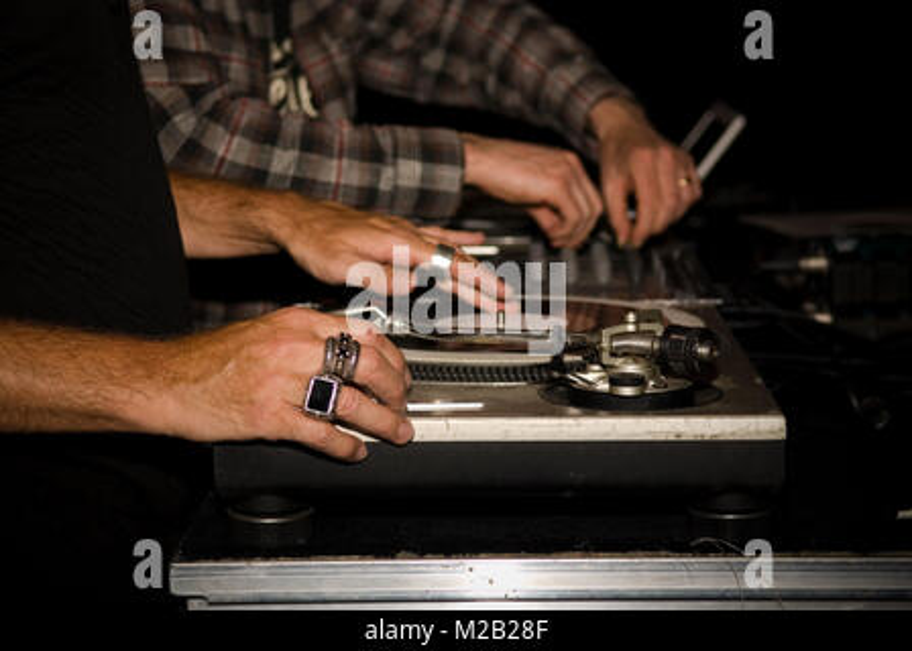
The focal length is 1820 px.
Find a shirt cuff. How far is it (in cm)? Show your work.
Location: (426, 171)
Edge pixels: (424, 129), (426, 218)
Apparent span = √((426 − 424)² + (218 − 129)²) = 89 px
True span ≈ 7.5 cm
Depth = focal length × true span ÷ apparent span = 1820 × 7.5 ÷ 89 = 153.4 cm
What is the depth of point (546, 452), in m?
0.996
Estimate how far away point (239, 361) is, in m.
1.039
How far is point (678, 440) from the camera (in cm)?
99.2
